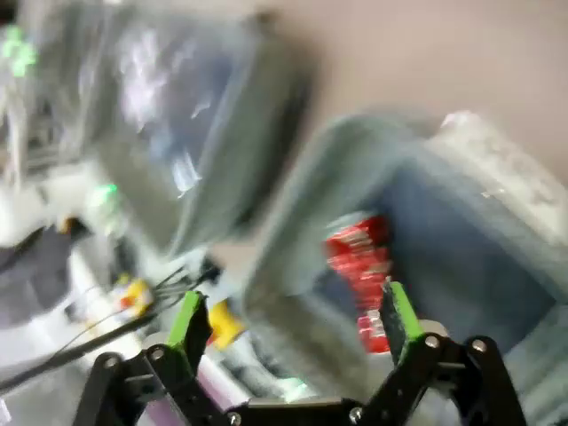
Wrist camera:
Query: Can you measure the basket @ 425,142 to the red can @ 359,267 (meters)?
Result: 0.121 meters.
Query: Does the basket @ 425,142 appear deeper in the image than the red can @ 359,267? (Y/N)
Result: N.
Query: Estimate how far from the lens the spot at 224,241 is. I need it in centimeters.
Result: 42.2 centimeters.
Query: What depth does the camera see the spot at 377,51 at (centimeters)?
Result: 25.1 centimeters.
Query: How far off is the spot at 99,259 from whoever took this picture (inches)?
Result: 38.3 inches.
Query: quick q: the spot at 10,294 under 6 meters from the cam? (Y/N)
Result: Y.
